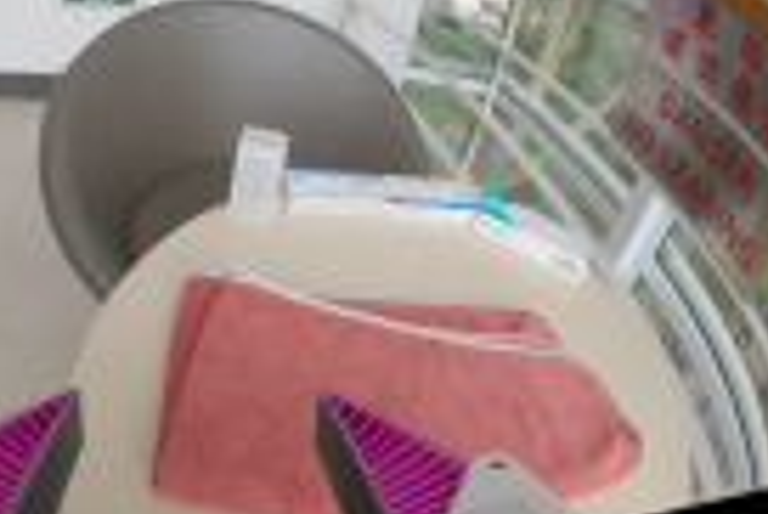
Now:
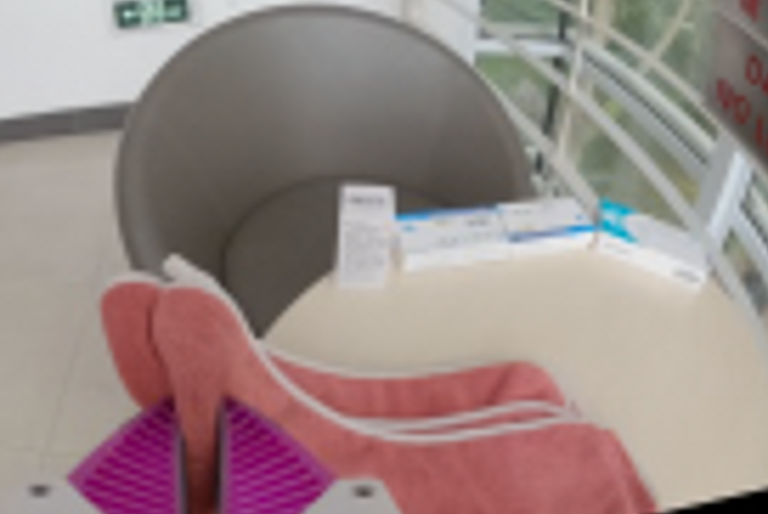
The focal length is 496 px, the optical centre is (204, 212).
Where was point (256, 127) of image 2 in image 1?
[179, 101]
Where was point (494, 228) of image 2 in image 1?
[376, 190]
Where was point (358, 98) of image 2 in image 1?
[277, 91]
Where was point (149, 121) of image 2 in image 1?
[80, 82]
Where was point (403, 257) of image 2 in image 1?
[290, 198]
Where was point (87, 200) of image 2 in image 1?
[6, 160]
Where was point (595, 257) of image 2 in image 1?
[474, 233]
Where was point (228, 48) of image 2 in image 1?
[166, 25]
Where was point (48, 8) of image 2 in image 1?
out of view
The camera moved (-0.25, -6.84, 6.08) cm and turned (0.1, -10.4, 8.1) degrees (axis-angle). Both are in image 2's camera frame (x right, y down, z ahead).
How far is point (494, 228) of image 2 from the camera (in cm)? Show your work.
Match in image 1: (376, 190)
Lens distortion: too large to triangulate
Depth ≈ 40.3 cm
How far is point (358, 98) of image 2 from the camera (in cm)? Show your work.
Match in image 1: (277, 91)
Lens distortion: too large to triangulate
Depth ≈ 98.1 cm
